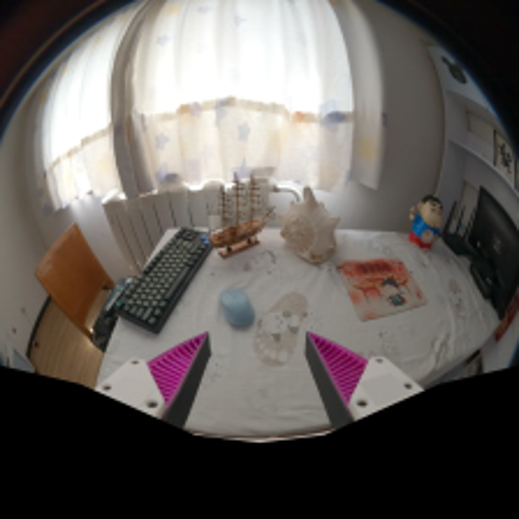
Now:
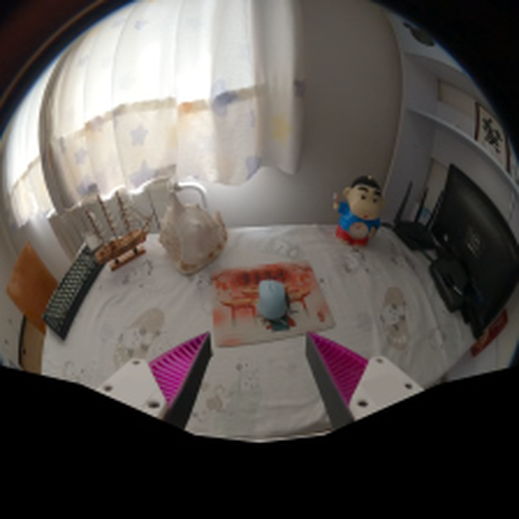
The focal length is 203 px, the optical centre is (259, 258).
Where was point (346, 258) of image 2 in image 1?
[421, 257]
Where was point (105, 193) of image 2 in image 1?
[198, 183]
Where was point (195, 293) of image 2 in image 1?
[329, 279]
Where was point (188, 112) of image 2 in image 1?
[301, 121]
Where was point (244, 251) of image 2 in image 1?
[353, 248]
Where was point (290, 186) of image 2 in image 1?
[367, 199]
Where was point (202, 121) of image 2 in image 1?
[311, 132]
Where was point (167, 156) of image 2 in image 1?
[266, 158]
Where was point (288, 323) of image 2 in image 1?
[401, 300]
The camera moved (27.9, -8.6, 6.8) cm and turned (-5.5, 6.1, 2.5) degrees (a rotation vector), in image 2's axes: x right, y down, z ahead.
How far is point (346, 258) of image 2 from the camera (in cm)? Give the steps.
In image 1: (421, 257)
Lens distortion: too large to triangulate
Depth ≈ 56.5 cm
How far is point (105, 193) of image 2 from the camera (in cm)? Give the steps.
In image 1: (198, 183)
Lens distortion: too large to triangulate
Depth ≈ 60.6 cm
